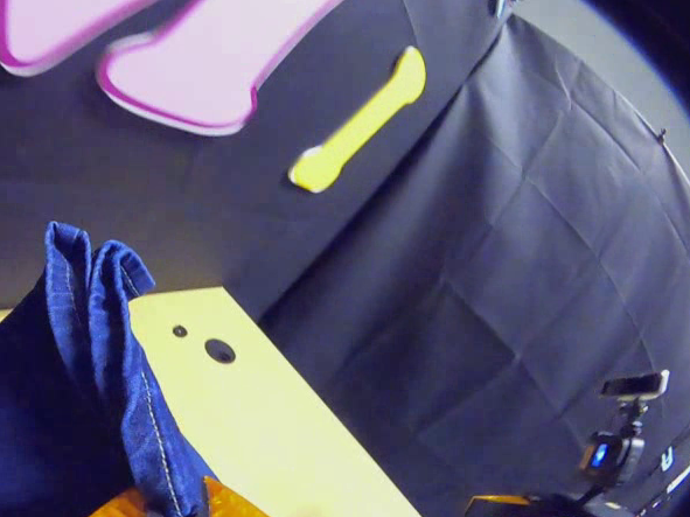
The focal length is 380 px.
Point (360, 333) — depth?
About 35.7 in from the camera.
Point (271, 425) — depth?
About 18.6 in from the camera.
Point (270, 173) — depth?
About 15.4 in from the camera.
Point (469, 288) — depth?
About 35.0 in from the camera.
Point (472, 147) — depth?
About 32.7 in from the camera.
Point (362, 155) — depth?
About 21.5 in from the camera.
